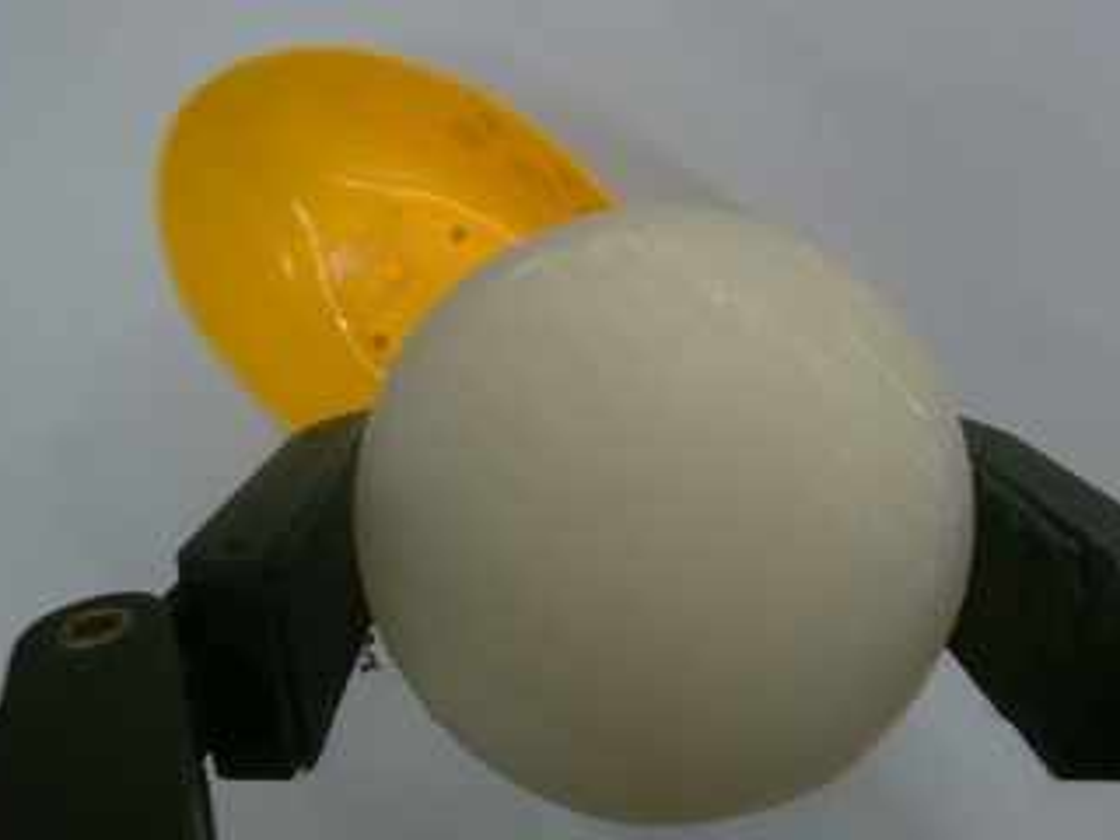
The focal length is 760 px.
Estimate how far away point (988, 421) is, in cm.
18.1
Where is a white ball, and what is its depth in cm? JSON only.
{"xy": [659, 516], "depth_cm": 7.6}
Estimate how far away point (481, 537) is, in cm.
7.9
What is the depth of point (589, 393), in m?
0.076
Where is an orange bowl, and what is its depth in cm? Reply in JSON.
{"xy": [351, 225], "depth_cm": 18.0}
